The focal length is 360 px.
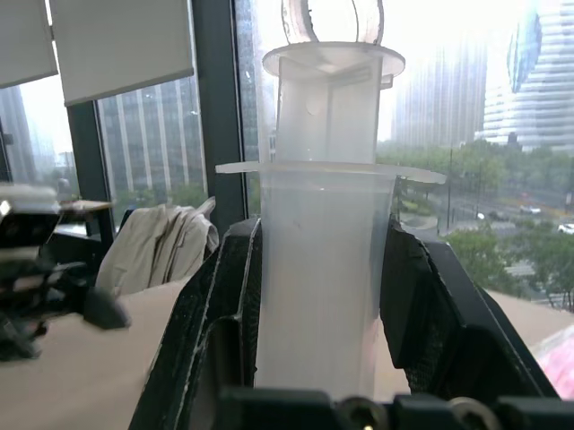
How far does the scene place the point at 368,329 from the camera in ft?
0.30

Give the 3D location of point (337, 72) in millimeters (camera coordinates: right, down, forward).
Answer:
(13, -34, 84)

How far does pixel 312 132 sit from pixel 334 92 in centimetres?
1.1

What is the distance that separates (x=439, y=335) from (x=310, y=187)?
41 mm

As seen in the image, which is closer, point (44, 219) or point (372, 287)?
point (372, 287)

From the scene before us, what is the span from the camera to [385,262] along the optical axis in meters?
0.09

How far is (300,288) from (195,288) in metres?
0.03

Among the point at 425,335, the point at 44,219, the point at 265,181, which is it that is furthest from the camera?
the point at 44,219

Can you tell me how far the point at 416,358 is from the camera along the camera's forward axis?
0.07 m

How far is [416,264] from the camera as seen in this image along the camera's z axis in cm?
7.0

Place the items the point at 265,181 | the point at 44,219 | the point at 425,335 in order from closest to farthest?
the point at 425,335 → the point at 265,181 → the point at 44,219

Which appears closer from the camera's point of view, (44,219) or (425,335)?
(425,335)

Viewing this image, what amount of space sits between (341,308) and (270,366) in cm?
2.6

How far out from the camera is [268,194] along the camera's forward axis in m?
0.09

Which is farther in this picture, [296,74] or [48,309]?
[48,309]

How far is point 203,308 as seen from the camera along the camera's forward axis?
0.200 feet

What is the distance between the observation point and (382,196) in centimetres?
8.3

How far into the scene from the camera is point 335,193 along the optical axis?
8.2 cm

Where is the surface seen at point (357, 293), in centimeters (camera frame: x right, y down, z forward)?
(1.8, 1.9, 8.7)

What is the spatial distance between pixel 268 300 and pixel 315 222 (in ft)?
0.08

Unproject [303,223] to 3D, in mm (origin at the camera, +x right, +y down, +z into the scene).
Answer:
(5, 2, 85)

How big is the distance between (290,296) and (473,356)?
0.04 m

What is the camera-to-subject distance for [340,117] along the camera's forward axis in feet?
0.28
